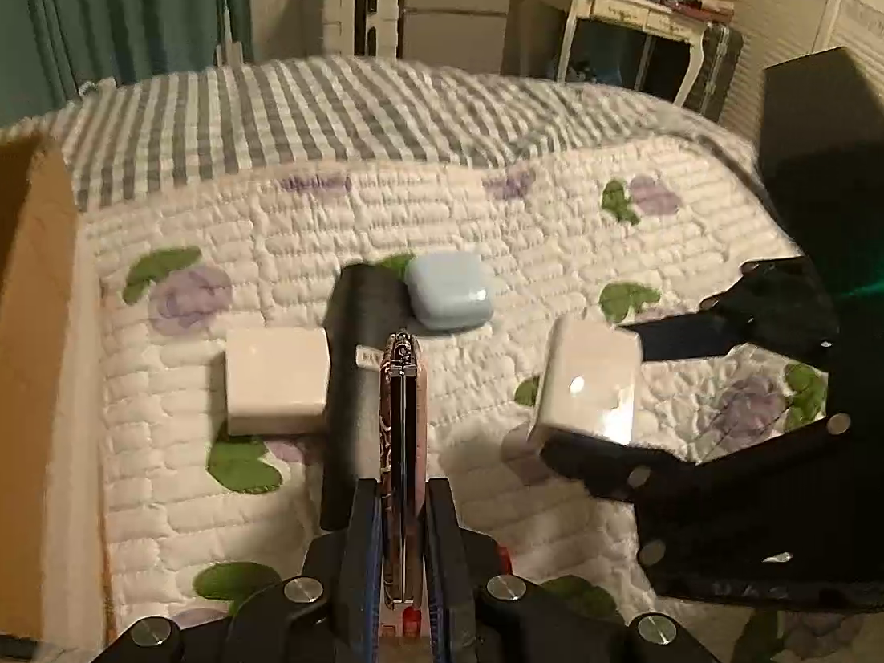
If we want the charger and the black cylinder at (358, 382) less likely to touch, which way should the black cylinder at (358, 382) be nudged sideways in the picture, left or right? left
Splitting the image with a vertical line between the charger and the black cylinder at (358, 382), is the charger in the left or right part? right
Splitting the image down the middle, would the left piece hold less or more of the open cardboard box at (49, 302) than the right piece? more
